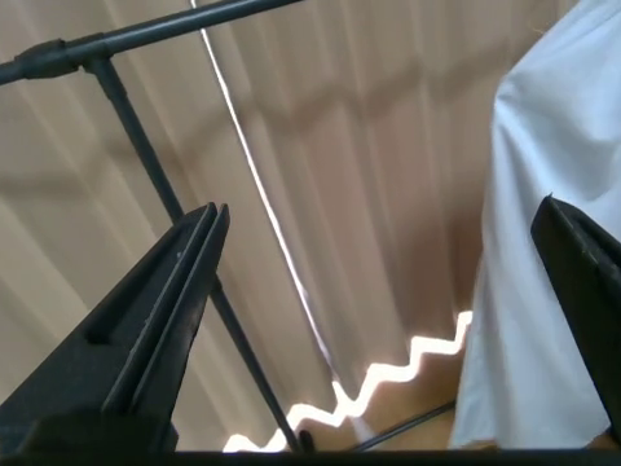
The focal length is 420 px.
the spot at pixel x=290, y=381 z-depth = 1062 mm
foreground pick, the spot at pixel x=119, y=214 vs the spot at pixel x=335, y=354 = the spot at pixel x=119, y=214
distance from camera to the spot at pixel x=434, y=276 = 1025 mm
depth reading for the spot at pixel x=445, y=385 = 1182 mm
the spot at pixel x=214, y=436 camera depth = 1090 mm
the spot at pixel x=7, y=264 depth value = 731 mm
